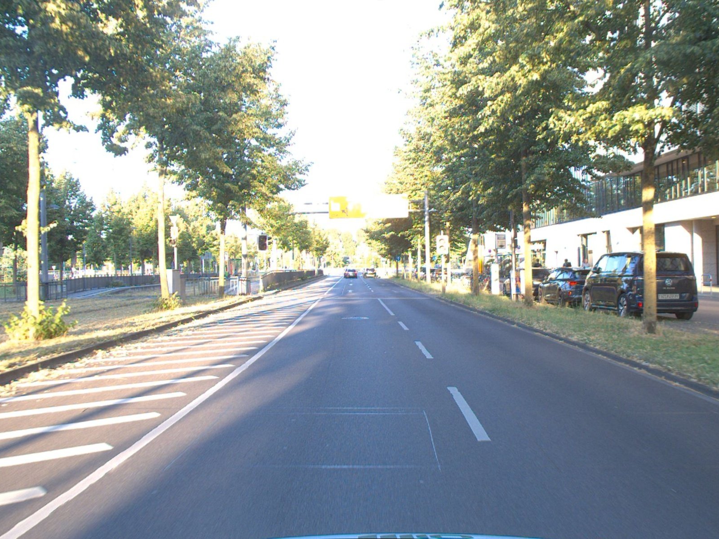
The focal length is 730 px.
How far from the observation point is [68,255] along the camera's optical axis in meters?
75.8

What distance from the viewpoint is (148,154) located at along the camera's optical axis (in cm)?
2537

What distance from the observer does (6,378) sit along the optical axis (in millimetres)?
9813

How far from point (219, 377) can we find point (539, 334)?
8.59m

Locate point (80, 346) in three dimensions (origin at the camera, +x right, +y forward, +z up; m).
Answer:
(-4.96, 13.07, -1.30)

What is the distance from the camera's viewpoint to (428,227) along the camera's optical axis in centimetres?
6407

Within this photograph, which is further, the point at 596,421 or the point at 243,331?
the point at 243,331

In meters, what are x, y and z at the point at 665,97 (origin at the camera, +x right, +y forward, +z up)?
(5.48, 12.83, 2.94)

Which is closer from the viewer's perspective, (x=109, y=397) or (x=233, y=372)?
(x=109, y=397)

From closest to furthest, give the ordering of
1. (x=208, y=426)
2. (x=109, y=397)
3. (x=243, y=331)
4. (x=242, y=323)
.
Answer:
(x=208, y=426) → (x=109, y=397) → (x=243, y=331) → (x=242, y=323)

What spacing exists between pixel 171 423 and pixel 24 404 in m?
2.31

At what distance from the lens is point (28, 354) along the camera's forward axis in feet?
37.8

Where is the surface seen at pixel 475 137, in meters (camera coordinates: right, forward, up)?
(4.10, 25.55, 4.45)

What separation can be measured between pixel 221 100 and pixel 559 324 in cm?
1211

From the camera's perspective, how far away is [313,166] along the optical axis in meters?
33.9

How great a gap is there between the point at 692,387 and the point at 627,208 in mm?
43079

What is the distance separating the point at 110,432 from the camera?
691 centimetres

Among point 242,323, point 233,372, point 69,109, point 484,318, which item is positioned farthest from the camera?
point 484,318

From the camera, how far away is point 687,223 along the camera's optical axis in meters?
41.8

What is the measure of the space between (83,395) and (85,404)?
0.59m

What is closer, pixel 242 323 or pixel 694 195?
pixel 242 323

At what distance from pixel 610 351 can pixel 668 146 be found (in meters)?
3.95

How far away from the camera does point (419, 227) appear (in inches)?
2530
